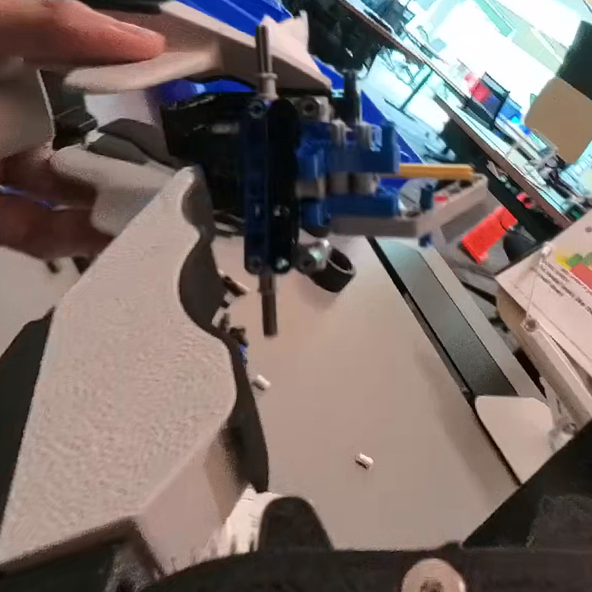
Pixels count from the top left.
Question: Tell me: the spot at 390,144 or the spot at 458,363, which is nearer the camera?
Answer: the spot at 390,144

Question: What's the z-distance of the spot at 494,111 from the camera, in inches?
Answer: 170.9 inches

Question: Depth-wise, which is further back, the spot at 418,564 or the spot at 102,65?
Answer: the spot at 102,65

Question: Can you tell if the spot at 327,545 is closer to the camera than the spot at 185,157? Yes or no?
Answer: yes

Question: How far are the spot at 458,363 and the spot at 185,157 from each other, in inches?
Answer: 17.5 inches

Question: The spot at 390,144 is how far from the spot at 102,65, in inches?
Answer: 3.8 inches

